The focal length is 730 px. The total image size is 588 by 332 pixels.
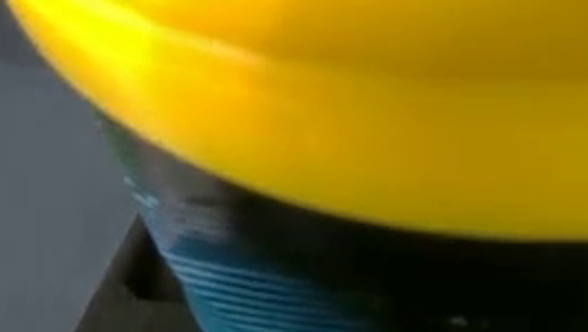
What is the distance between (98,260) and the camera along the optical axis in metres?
0.255

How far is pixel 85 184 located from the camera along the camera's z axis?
27.4 centimetres

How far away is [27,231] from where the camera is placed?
26.2 cm

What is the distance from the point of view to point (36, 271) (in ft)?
0.827
